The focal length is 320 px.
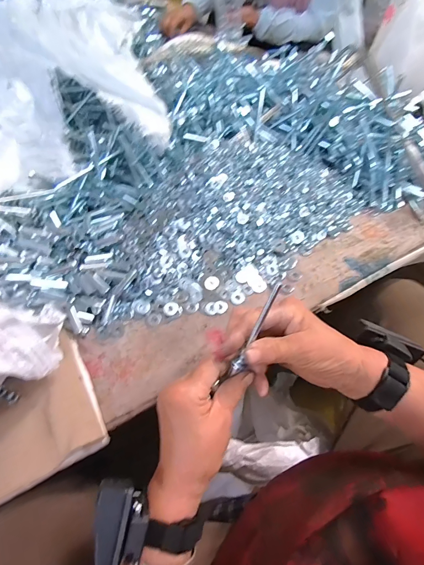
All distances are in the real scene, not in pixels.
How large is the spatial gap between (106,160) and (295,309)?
1.451 ft

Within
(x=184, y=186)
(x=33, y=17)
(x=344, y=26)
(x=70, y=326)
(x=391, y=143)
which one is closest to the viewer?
(x=70, y=326)

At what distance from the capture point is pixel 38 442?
0.34 meters

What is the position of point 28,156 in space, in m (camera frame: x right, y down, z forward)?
(-0.324, -0.223, 0.558)

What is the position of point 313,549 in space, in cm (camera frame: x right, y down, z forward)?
(7.6, 20.0, 23.7)

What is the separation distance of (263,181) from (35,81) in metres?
0.46

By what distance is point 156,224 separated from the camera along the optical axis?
48.3 centimetres

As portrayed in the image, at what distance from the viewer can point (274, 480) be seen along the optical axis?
38.6cm

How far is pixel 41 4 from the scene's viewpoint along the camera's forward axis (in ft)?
2.09

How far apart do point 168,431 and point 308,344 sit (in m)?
0.15

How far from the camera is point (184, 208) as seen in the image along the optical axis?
0.49 metres

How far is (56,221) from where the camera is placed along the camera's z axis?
473 millimetres

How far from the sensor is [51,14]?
25.39 inches

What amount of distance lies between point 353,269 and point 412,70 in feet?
3.24

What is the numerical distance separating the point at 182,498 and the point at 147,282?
0.868 feet

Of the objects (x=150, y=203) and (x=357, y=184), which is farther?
(x=357, y=184)

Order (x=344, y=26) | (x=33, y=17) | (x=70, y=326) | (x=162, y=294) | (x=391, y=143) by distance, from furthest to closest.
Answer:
(x=344, y=26), (x=33, y=17), (x=391, y=143), (x=162, y=294), (x=70, y=326)

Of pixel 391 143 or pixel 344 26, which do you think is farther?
pixel 344 26

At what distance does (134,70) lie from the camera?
0.64 metres

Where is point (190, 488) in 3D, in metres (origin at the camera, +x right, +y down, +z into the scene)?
(-0.019, 0.178, 0.273)

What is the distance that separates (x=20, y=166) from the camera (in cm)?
54.2

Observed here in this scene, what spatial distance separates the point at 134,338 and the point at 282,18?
1.07 meters

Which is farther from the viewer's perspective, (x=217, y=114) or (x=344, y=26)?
(x=344, y=26)
